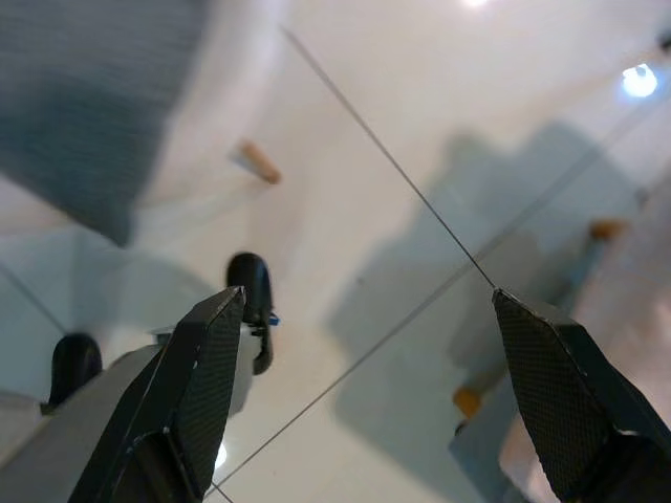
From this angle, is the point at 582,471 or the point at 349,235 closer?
the point at 582,471

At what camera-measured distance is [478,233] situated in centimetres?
70.4

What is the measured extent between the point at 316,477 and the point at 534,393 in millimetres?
686

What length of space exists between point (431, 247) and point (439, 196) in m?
0.09

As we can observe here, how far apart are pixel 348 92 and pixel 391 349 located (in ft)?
1.37

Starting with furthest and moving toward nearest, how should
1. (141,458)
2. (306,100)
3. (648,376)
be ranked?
(306,100) > (648,376) > (141,458)

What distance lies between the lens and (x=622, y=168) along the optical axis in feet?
2.54

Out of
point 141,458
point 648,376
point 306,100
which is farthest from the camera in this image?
point 306,100

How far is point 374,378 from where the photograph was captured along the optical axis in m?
0.69

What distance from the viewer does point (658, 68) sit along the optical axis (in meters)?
0.80

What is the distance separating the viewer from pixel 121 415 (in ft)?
0.23

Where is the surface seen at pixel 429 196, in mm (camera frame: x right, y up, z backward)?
(153, 80, -689)

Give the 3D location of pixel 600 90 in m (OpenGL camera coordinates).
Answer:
(0.491, 0.287, -0.780)

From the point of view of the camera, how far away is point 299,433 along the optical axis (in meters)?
0.68

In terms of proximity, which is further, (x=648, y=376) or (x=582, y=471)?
(x=648, y=376)

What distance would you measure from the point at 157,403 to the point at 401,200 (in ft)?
2.08

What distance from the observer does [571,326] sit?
86 mm

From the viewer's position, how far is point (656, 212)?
1.252ft

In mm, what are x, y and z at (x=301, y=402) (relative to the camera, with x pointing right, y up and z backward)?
(-54, -251, -674)

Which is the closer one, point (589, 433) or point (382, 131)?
point (589, 433)

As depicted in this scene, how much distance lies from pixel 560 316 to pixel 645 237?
1.219 feet

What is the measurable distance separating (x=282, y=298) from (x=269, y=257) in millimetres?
67

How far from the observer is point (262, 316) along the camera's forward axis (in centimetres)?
62.0
